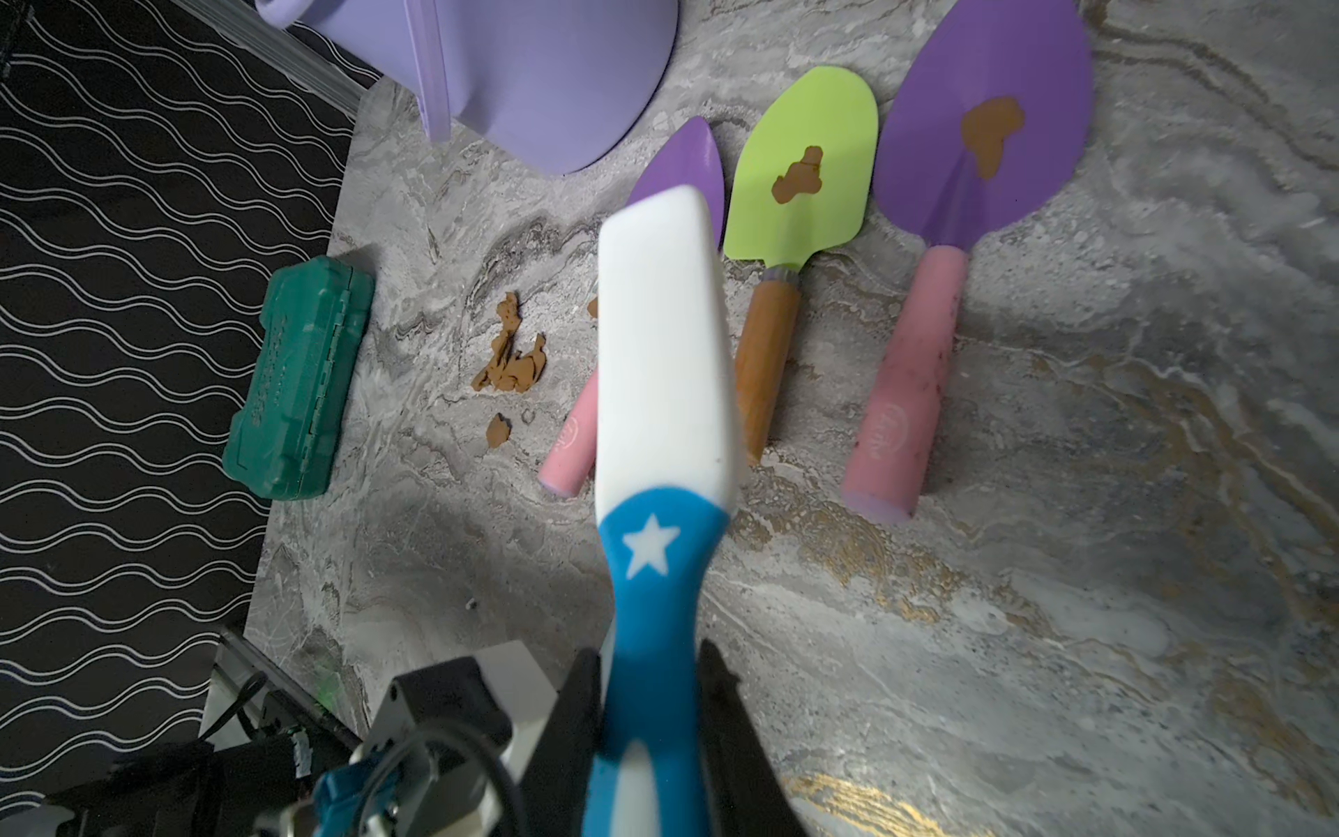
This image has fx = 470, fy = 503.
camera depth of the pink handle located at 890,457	16.4 centimeters
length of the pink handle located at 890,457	10.6 centimeters
